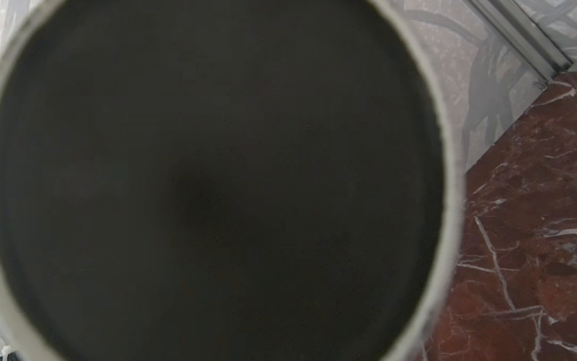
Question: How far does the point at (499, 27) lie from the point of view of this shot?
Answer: 608 millimetres

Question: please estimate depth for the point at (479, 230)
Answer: 519 millimetres

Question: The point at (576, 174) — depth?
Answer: 471 millimetres

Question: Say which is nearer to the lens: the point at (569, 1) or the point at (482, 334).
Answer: the point at (482, 334)

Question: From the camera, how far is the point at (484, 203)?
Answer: 540 millimetres

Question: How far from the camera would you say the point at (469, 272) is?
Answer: 487 millimetres

